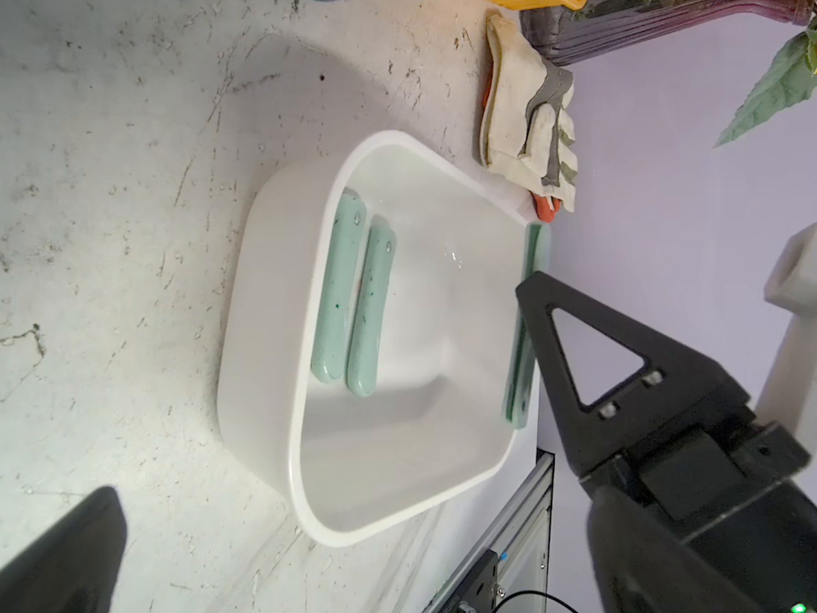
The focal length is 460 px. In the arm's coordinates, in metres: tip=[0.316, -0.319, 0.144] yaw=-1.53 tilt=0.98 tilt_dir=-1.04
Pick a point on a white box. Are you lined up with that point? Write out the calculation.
White box: at (263, 273)
Going straight down, the gripper lands at: (97, 385)
Gap right in the image ~ 0.054 m
Gap up in the image ~ 0.036 m
Image right, in the arm's axes = (cos(yaw), sin(yaw)) = (cos(-1.53), sin(-1.53)) = (0.041, -0.999)
Image up, in the arm's axes = (-sin(yaw), cos(yaw)) = (0.999, 0.041)
Move = gap right * image right + gap up * image up = 0.054 * (0.041, -0.999) + 0.036 * (0.999, 0.041) = (0.038, -0.052) m
New position = tip + move = (0.316, -0.319) + (0.038, -0.052) = (0.354, -0.371) m
Length of the move = sqrt(0.038**2 + (-0.052)**2) = 0.064 m
Lined up (within 0.02 m)? 0.064 >= 0.02, so no
